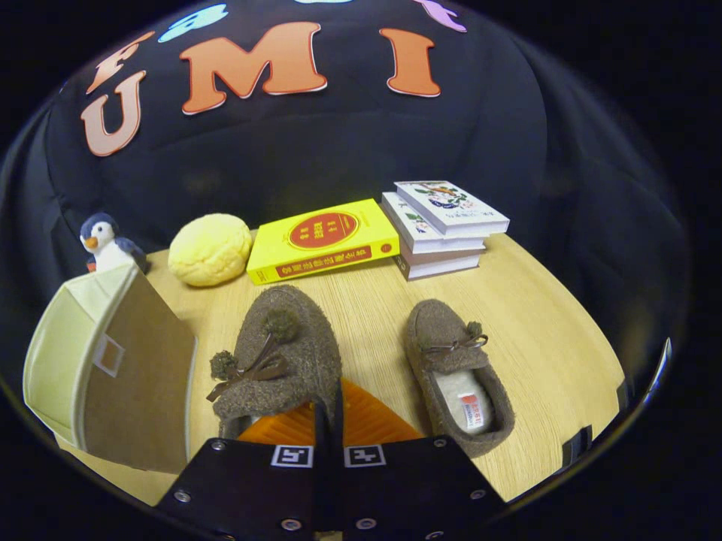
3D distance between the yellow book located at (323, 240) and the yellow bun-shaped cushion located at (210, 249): 0.198 m.
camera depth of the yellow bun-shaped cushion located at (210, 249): 0.357 m.
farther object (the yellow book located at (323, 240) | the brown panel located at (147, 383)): The yellow book.
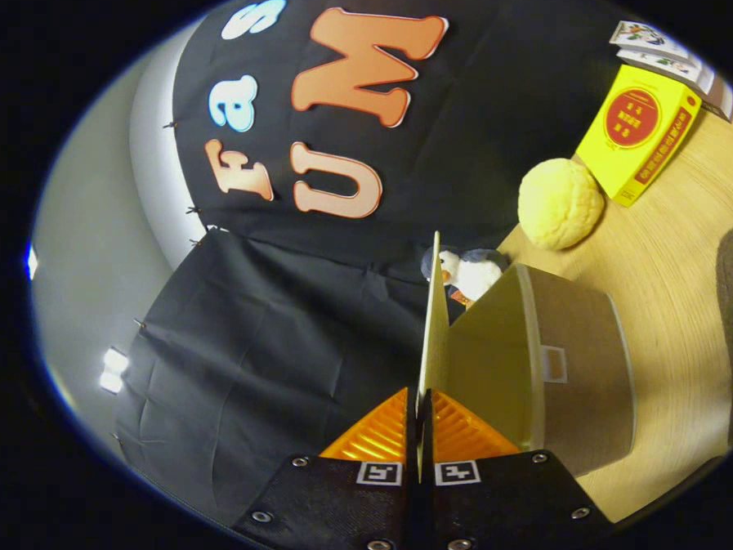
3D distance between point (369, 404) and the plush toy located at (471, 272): 0.594 m.
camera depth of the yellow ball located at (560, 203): 0.302 m.
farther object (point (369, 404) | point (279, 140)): Point (369, 404).
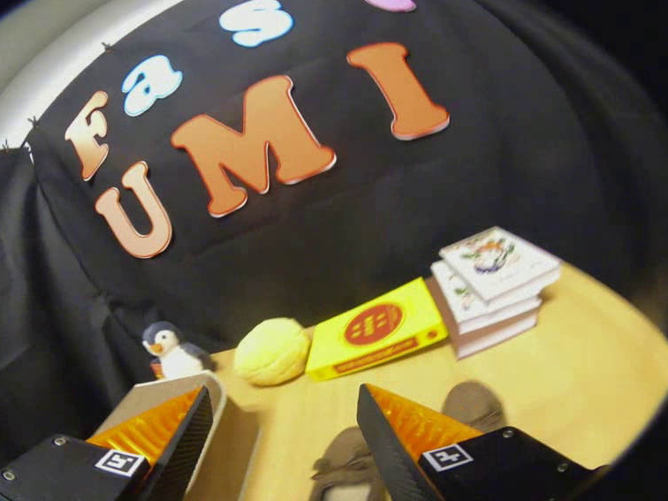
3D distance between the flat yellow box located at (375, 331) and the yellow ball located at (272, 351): 0.200 m.
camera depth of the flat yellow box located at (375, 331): 0.518 m.
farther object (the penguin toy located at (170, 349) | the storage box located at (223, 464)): The penguin toy.
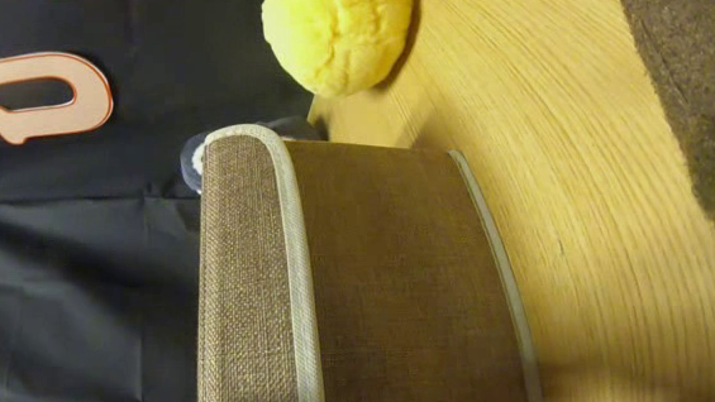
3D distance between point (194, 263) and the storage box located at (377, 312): 0.826 m.
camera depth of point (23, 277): 0.769 m.
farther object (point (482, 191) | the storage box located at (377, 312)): Point (482, 191).
